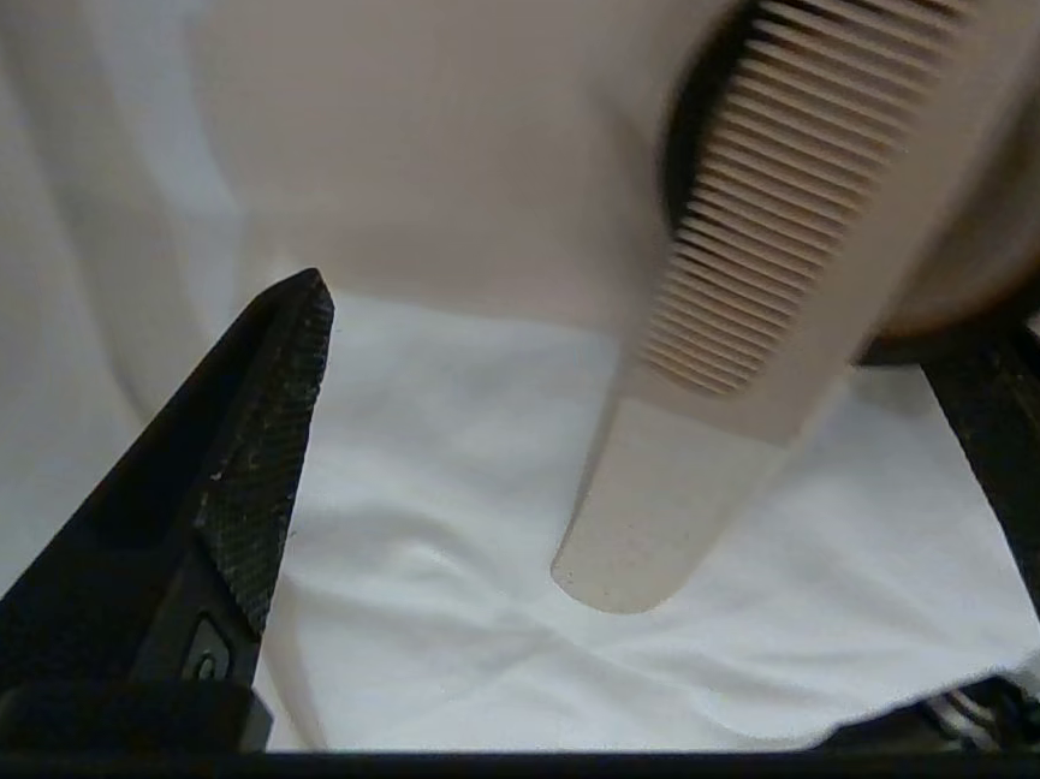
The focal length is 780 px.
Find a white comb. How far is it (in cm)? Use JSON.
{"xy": [917, 1], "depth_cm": 8.1}
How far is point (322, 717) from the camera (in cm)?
20.2
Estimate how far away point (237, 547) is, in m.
0.08
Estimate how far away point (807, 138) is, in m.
0.09
